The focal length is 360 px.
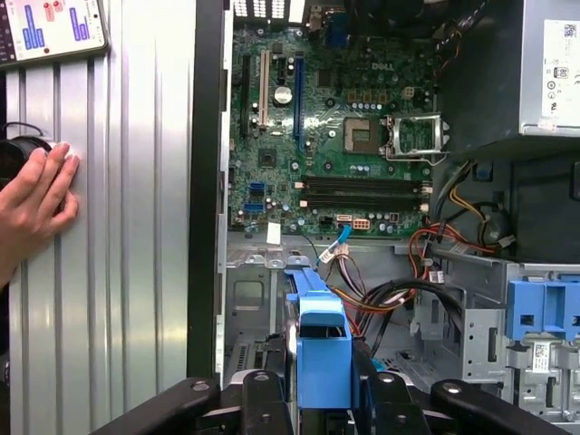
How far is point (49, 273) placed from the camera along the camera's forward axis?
428 millimetres

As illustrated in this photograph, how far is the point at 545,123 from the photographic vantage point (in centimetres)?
29.1

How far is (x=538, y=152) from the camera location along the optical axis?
0.363 m

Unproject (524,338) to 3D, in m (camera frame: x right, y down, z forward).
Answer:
(0.192, 0.095, 0.290)

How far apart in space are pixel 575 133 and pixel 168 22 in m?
0.444

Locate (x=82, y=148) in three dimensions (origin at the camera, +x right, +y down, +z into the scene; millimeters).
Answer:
(-252, -90, 432)

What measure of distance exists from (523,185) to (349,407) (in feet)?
1.334

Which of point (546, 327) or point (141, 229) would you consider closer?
point (546, 327)

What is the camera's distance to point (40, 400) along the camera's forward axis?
0.428m

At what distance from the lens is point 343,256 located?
1.391 feet

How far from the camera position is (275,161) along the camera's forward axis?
424mm

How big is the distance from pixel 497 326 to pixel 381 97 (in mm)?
276

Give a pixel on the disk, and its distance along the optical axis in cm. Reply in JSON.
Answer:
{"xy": [322, 348], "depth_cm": 13.7}

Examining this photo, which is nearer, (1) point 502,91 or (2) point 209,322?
(2) point 209,322

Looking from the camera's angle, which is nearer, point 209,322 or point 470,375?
point 209,322

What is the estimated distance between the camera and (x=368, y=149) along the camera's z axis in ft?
1.403

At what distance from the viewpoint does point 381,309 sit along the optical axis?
1.235ft

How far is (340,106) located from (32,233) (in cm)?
37.7
